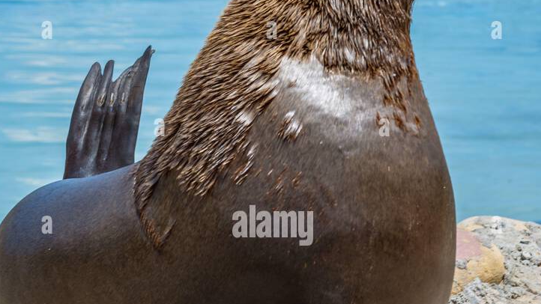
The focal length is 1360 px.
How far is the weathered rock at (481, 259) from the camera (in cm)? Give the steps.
Edges: (458, 226), (458, 292)
Actual size ≈ 32.6 cm
Apparent size = 292 - 226 = 66 px
Depth = focal length · actual size / apparent size = 1360 · 32.6 / 66 = 671.8 cm
